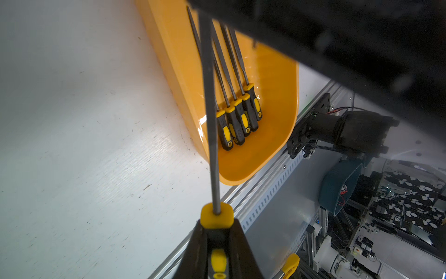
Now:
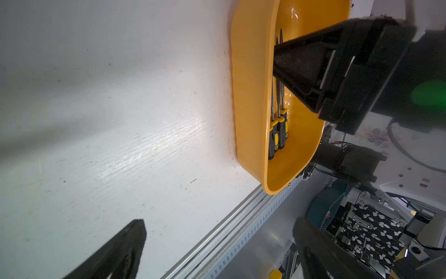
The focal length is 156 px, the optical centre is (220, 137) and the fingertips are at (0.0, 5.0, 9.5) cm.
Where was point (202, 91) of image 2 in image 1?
[123, 90]
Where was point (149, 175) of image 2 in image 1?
[82, 192]
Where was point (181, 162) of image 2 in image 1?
[122, 171]
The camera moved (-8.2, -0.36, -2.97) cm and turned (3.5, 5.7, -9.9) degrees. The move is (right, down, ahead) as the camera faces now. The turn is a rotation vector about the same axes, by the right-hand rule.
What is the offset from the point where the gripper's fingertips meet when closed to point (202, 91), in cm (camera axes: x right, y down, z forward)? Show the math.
Same point in image 1: (123, 90)
Lens distortion: small
With the camera's turn undone = (123, 90) rotated by (-3.5, -5.7, 9.9) degrees = (112, 79)
Disparity in x = 112 − 202 = -90 px
Pixels from centre = 112 − 220 = -108 px
Depth = (focal length × move right − pixels from centre × move ahead) ÷ disparity = (156 × (-8.2) − (-108) × (-2.97)) ÷ (-90) = (-1279.2 − 320.76) ÷ (-90) = -1599.96 ÷ (-90) = 17.8 cm
Right of the camera ≈ -2.1 cm
Down from the camera ≈ -4.9 cm
From the fingertips = (right, down, depth) − fingertips = (-2.1, -4.9, 17.8) − (0.0, 5.0, 9.5) = (-2.1, -9.9, 8.3) cm
Would the fingertips close on that exact spot? no
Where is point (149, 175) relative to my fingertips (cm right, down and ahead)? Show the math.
Same point in image 1: (82, 192)
Lens distortion: small
With the camera's turn undone = (82, 192) rotated by (-3.5, -5.7, 9.9) degrees = (39, 180)
Disparity in x = 39 − 149 = -110 px
Pixels from centre = 39 − 220 = -181 px
Depth = (focal length × move right − pixels from centre × move ahead) ÷ disparity = (156 × (-8.2) − (-181) × (-2.97)) ÷ (-110) = (-1279.2 − 537.57) ÷ (-110) = -1816.77 ÷ (-110) = 16.5 cm
Right of the camera ≈ -7.6 cm
Down from the camera ≈ 3.7 cm
From the fingertips = (right, down, depth) − fingertips = (-7.6, 3.7, 16.5) − (0.0, 5.0, 9.5) = (-7.6, -1.3, 7.0) cm
Would the fingertips close on that exact spot? no
